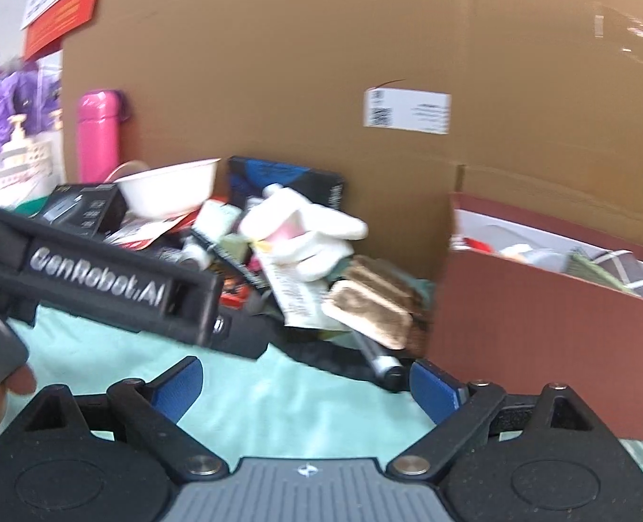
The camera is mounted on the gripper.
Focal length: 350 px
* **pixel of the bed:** Can't see any bed
* **front-most of the spot at column 12, row 247, the pink bottle:** The spot at column 12, row 247
